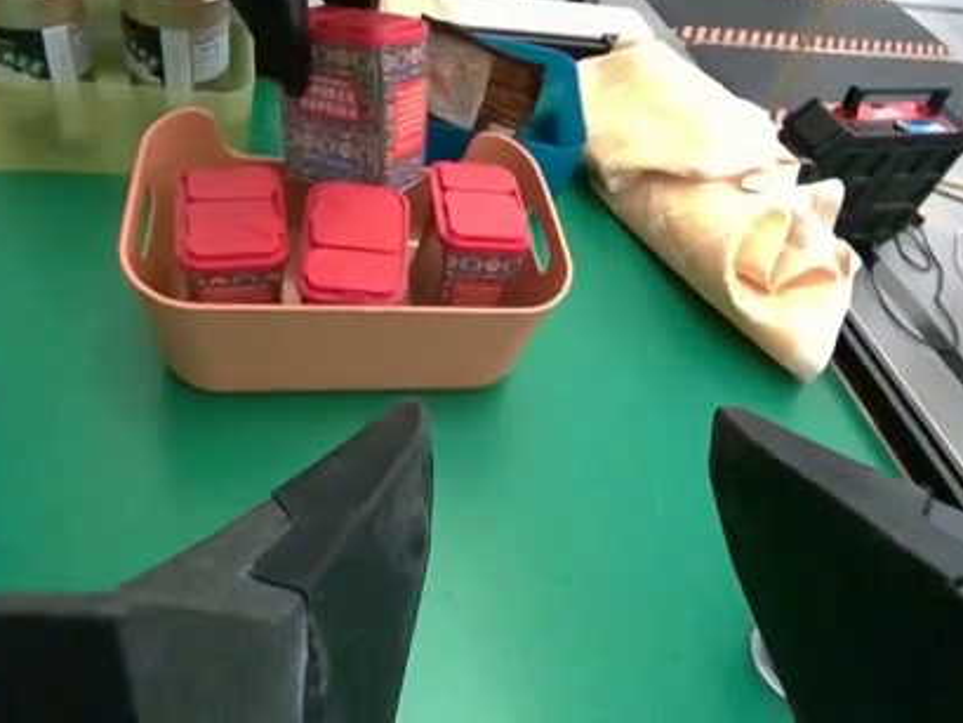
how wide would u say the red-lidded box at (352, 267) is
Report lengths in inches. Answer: 1.8 inches
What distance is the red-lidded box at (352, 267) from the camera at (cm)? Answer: 33.5 centimetres
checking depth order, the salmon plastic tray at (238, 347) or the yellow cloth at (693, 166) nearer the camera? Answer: the salmon plastic tray
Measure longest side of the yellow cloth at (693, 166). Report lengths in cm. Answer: 26.9 centimetres
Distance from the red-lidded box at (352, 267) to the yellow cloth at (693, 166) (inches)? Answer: 10.9 inches
